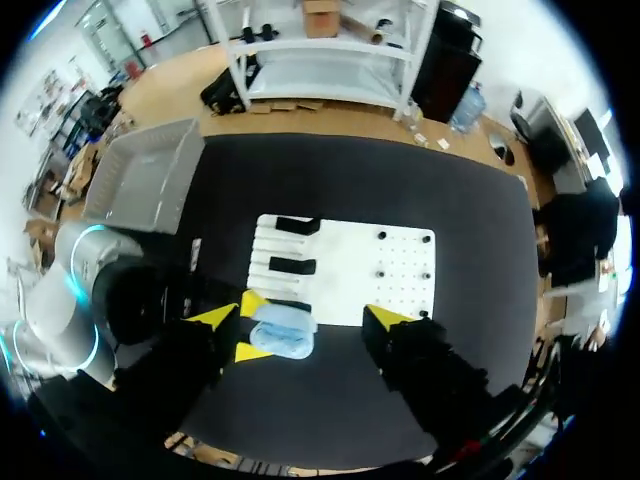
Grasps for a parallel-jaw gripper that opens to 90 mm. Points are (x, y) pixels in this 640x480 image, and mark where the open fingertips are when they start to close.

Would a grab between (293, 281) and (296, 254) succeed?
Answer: Yes

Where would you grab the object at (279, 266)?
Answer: [[292, 281], [295, 254]]

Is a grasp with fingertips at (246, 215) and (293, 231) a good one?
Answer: No

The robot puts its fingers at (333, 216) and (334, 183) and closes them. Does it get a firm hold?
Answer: No

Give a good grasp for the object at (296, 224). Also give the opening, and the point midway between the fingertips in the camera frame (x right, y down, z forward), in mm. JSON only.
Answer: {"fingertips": [[297, 241], [300, 215]], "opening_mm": 42, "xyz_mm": [-14, -7, 323]}

